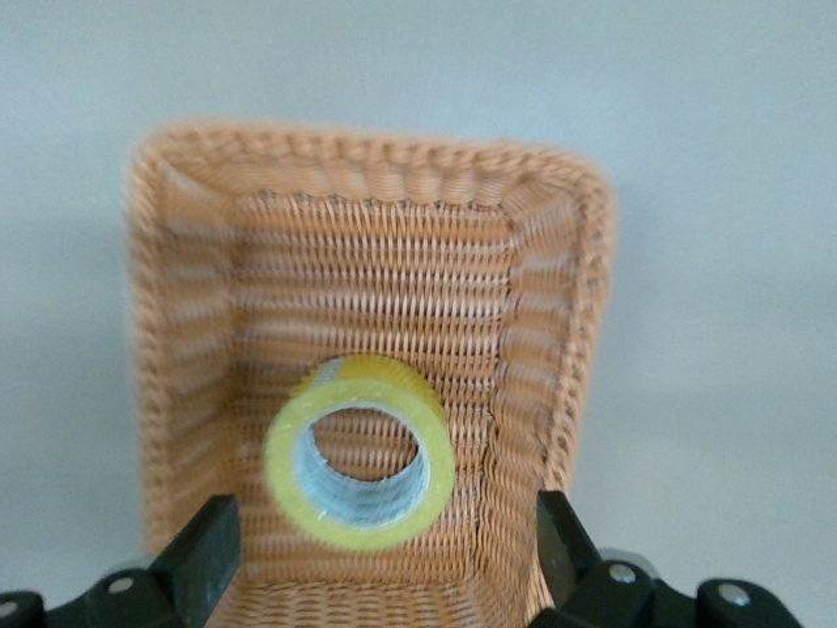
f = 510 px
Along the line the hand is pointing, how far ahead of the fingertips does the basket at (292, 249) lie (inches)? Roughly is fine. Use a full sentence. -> To be level with the basket at (292, 249), the gripper must still advance 6 inches.
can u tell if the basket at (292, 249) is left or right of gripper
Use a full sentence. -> Relative to the gripper, the basket at (292, 249) is on the left.
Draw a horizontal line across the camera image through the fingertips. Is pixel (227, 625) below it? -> Yes.
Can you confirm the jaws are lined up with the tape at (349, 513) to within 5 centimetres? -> No
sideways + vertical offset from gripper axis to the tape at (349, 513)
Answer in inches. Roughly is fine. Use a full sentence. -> The in-plane displacement from the gripper axis to the tape at (349, 513) amounts to 1 inch to the left and 3 inches down.
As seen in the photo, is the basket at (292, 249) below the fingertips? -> No.
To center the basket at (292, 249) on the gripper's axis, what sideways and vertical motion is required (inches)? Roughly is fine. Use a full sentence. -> The alignment correction needed for the basket at (292, 249) in the gripper's frame is 3 inches to the left and 3 inches up.
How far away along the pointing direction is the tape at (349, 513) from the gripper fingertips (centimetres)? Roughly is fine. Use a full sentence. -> In the gripper's forward direction, the gap from the tips to the tape at (349, 513) measures 14 centimetres.
